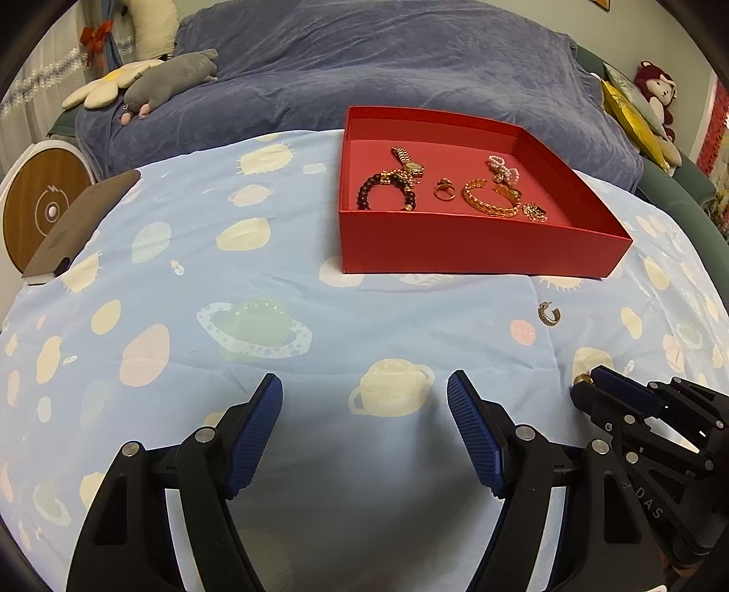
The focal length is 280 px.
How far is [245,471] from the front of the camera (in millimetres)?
70

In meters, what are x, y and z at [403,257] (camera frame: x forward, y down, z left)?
(0.173, -0.030, -0.023)

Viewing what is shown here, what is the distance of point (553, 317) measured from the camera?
17.0 centimetres

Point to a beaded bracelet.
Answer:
[387,194]

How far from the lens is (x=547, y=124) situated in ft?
2.035

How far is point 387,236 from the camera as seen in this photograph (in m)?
0.158

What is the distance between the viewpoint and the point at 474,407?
0.088m

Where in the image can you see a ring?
(444,191)

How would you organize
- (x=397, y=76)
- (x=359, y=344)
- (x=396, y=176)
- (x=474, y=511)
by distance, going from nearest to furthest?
(x=474, y=511), (x=359, y=344), (x=396, y=176), (x=397, y=76)

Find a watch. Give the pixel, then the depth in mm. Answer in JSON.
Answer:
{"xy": [409, 163], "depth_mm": 271}

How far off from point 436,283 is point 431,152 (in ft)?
0.704

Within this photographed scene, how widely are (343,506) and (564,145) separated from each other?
105.9 centimetres

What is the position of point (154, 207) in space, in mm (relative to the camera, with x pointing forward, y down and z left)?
(232, -108, 232)

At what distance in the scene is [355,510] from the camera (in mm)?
103

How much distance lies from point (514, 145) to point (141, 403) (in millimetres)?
485

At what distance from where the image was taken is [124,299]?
163 mm

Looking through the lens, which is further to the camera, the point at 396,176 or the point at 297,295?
the point at 396,176

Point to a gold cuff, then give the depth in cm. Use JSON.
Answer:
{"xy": [492, 201], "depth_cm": 24.7}

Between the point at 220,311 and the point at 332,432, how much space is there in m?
0.101

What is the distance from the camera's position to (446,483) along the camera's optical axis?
0.110 m

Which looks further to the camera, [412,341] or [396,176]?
[396,176]
